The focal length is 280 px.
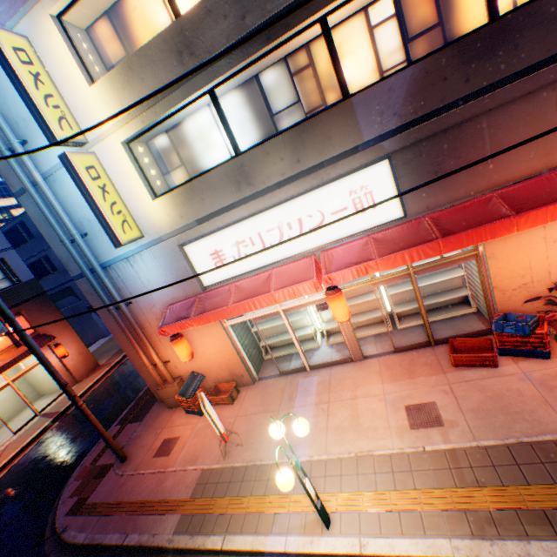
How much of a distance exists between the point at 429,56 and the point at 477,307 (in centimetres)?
686

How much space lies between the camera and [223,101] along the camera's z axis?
24.4 feet

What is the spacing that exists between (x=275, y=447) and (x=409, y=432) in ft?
10.6

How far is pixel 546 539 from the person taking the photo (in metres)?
3.86

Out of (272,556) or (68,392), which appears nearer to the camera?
(272,556)

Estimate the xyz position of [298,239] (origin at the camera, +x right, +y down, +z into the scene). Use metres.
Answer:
(0.56, -1.06, 7.64)

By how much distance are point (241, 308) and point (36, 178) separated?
273 inches

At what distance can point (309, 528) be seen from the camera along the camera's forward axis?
5.14m

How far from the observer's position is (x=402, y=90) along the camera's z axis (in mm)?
5707

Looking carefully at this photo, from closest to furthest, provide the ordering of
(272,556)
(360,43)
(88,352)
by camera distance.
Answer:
(272,556)
(360,43)
(88,352)

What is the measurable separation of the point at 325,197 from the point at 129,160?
17.6 feet

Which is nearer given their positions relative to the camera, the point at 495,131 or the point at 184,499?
the point at 495,131

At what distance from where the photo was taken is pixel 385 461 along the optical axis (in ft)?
18.5

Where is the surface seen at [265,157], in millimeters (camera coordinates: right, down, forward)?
(-328, -2951, 6770)

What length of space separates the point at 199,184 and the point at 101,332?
2359cm

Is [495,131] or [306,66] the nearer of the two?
[495,131]

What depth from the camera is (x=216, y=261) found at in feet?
27.7

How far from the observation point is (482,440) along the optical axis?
5.27m

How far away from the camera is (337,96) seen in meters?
6.84

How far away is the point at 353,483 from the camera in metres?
5.52

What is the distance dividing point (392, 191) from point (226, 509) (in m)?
8.16

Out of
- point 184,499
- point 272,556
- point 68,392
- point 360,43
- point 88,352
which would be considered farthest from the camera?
point 88,352

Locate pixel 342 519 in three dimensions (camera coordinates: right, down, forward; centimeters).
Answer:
(116, 437, 506)
